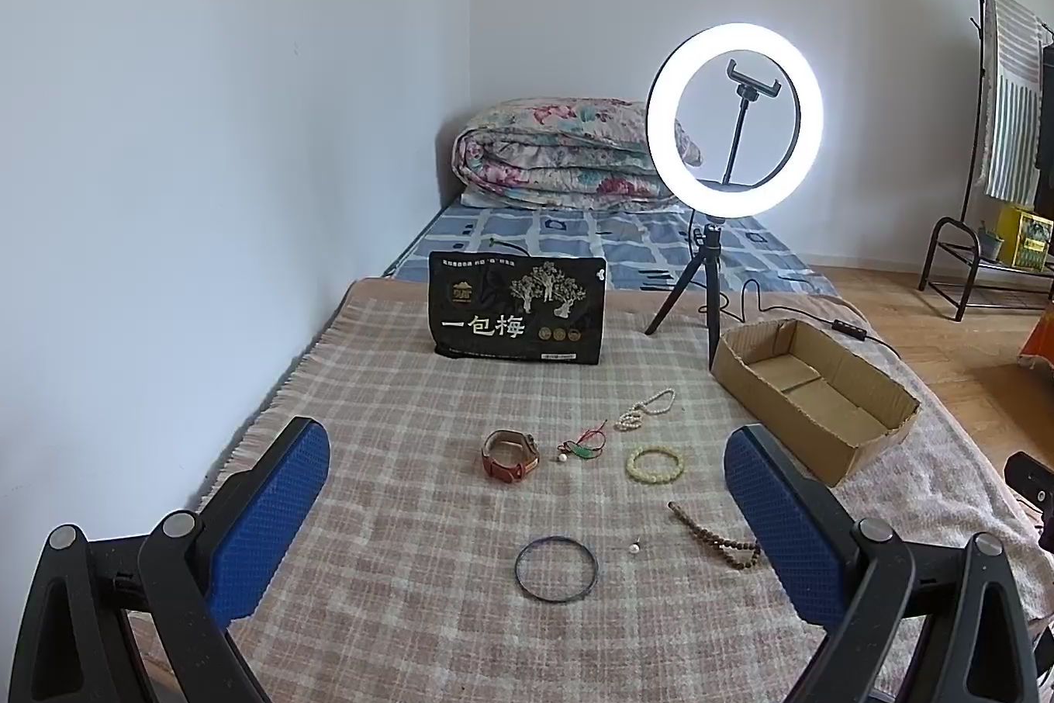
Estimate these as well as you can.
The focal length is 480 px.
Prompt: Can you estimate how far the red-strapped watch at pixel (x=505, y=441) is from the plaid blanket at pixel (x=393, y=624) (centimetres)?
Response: about 24.2 cm

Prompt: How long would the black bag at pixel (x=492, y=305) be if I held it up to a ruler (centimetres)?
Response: about 23.8 cm

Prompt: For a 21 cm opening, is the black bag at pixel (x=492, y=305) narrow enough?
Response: yes

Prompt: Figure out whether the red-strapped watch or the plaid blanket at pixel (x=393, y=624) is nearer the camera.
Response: the plaid blanket

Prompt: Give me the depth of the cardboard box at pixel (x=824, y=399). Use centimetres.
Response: about 54.7 cm

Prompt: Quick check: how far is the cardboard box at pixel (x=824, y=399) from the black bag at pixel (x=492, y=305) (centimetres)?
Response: about 48.2 cm

